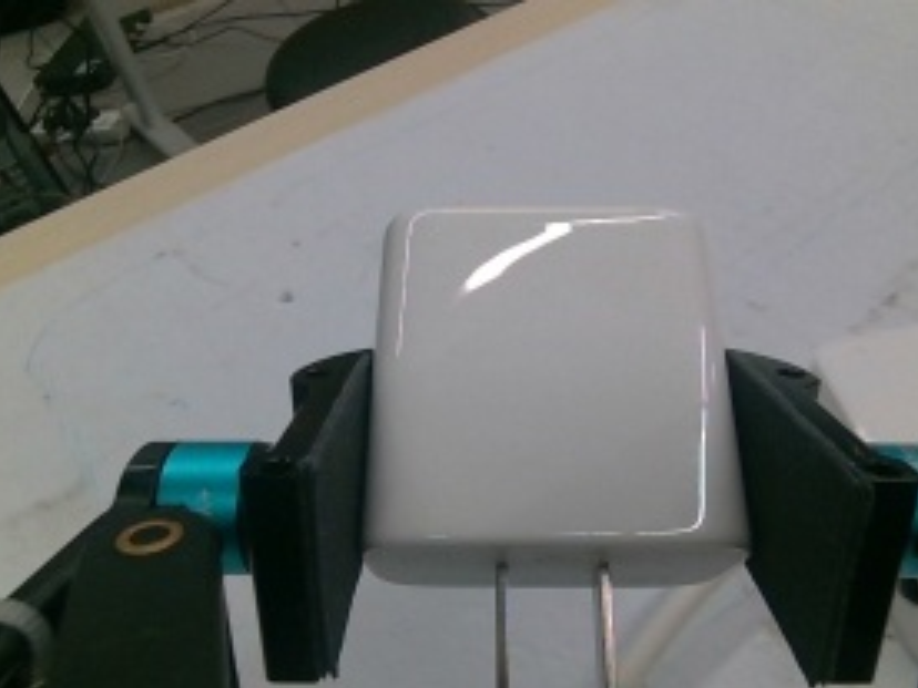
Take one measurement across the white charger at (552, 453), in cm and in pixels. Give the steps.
Real span ~ 4.2 cm
Edge pixels: (370, 453), (736, 453)
Span in the image = 736 - 370 = 366 px
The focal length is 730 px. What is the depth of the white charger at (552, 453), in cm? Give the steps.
Depth = focal length * real span / span in the image = 730 * 4.2 / 366 = 8.4 cm
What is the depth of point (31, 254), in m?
0.34
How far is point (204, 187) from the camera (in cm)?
35.9
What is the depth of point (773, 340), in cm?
24.5
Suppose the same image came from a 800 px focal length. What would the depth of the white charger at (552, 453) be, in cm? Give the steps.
Depth = focal length * real span / span in the image = 800 * 4.2 / 366 = 9.2 cm
